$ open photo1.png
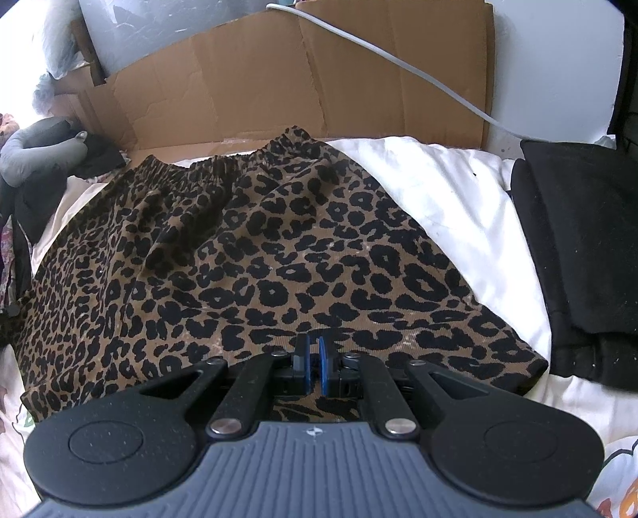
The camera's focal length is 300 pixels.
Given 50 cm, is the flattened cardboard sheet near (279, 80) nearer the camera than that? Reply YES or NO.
YES

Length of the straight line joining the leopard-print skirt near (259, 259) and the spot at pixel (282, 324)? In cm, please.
7.5 cm

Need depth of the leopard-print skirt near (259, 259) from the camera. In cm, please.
26.7 cm

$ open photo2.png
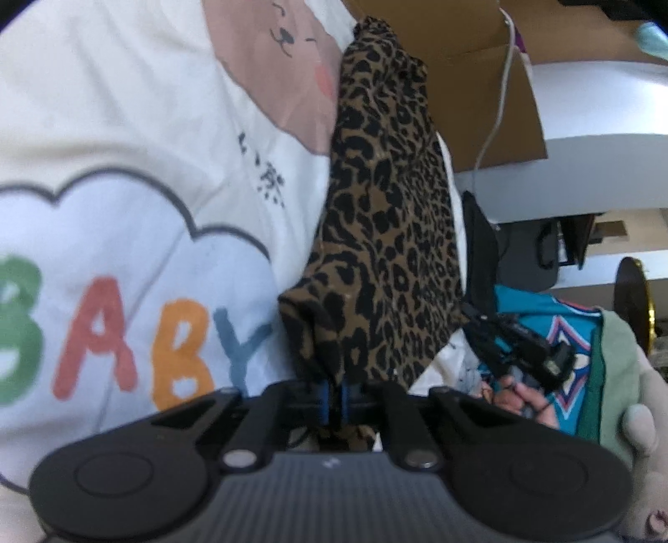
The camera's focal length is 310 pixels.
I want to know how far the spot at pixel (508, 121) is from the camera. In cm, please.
41.0 cm

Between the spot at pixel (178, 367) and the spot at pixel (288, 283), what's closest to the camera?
The spot at pixel (178, 367)

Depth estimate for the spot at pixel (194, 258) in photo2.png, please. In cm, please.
11.5 cm

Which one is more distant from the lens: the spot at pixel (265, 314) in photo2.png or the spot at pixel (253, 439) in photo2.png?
The spot at pixel (265, 314) in photo2.png

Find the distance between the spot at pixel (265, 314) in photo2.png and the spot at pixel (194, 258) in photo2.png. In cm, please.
4.2 cm

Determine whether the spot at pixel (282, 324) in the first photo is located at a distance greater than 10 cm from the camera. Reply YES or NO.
YES

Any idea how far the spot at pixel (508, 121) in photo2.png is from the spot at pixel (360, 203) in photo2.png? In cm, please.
41.8 cm

